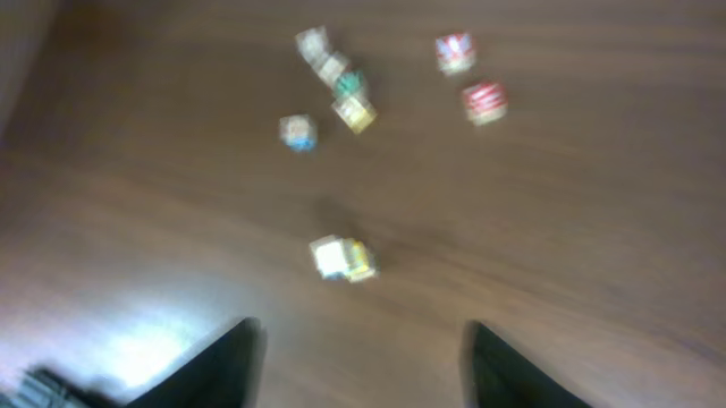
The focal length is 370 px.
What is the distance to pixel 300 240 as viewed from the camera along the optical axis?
49.5cm

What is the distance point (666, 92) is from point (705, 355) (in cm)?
27.6

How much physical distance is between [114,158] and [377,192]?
481 millimetres

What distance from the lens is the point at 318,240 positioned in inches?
19.20

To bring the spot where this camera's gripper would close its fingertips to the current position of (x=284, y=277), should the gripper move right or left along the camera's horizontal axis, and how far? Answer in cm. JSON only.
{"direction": "left", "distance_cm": 10.0}

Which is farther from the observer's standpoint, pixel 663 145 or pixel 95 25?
pixel 95 25

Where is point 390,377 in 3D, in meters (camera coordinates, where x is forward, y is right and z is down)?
(0.423, 0.036, 0.202)

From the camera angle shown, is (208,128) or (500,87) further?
(208,128)

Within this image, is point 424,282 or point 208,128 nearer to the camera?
point 424,282

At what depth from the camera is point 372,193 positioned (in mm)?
482

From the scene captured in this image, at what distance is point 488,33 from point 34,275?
82.0 cm

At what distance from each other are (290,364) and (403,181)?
0.27 metres

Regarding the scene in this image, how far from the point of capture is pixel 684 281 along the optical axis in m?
0.36

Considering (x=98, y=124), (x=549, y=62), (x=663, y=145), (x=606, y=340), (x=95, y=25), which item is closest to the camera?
(x=606, y=340)

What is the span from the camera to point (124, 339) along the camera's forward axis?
54.1 cm

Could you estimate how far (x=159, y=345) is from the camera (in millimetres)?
521

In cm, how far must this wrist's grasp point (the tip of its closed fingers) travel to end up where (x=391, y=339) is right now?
36.2

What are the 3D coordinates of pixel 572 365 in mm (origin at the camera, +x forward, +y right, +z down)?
(374, 218, 167)

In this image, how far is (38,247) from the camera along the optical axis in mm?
637

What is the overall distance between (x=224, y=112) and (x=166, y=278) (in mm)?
269

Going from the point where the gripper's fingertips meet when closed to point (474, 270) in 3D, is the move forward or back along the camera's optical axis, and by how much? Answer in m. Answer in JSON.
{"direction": "forward", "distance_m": 0.328}

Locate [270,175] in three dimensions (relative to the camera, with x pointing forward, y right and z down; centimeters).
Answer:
(53.3, -12.9, -4.0)

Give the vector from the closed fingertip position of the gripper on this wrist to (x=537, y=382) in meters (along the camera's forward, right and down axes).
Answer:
(-0.032, 0.031, -0.004)

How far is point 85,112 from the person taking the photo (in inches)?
27.01

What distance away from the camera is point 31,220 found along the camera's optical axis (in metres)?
0.66

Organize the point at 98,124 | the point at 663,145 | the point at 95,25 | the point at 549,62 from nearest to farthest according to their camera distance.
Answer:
the point at 663,145
the point at 549,62
the point at 98,124
the point at 95,25

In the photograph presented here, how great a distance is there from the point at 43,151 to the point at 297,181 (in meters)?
0.55
